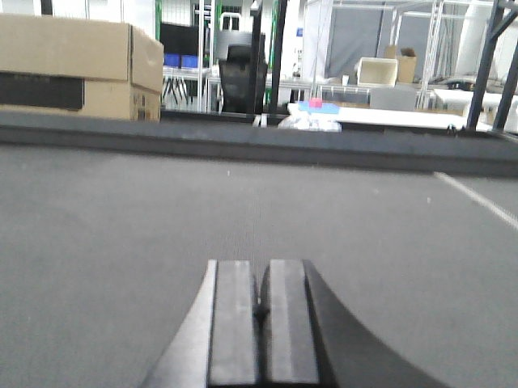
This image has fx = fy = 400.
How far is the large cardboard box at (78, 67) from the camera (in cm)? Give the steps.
Actual size ≈ 21.4 cm
Endpoints: (75, 114), (83, 20)
Apparent size = √((83 - 75)² + (114 - 20)²) = 94 px
Depth = focal length · actual size / apparent size = 400 · 21.4 / 94 = 91.1 cm
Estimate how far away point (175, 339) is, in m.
0.087
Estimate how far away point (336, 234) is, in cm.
57.3
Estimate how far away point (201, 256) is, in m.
0.484
